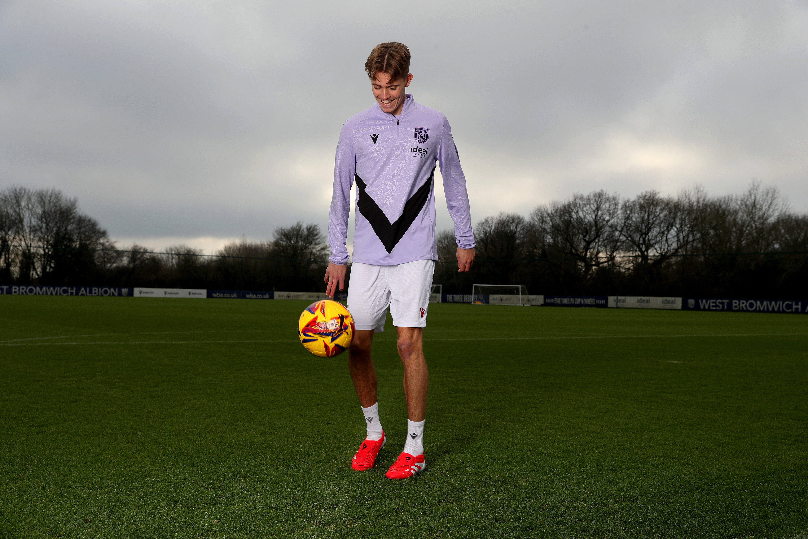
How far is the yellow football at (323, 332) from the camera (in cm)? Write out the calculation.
Opposite edges: (326, 299), (326, 357)
Actual size ≈ 29.3 cm
Size in pixels = 357 − 299 = 58 px
Focal length ≈ 570 px
Distance = focal length × actual size ÷ size in pixels = 570 × 29.3 ÷ 58 = 287.9 cm
